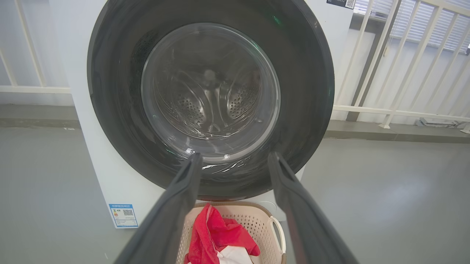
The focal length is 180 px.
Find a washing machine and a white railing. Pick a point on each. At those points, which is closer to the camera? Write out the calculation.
Washing machine: at (201, 74), depth ≈ 42.9 cm
White railing: at (394, 110), depth ≈ 147.7 cm
Depths: 42.9 < 147.7
Closer: washing machine
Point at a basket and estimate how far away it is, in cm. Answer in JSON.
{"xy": [252, 215], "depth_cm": 58.3}
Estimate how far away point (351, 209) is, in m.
0.836
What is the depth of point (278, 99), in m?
0.436
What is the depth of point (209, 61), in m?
0.409
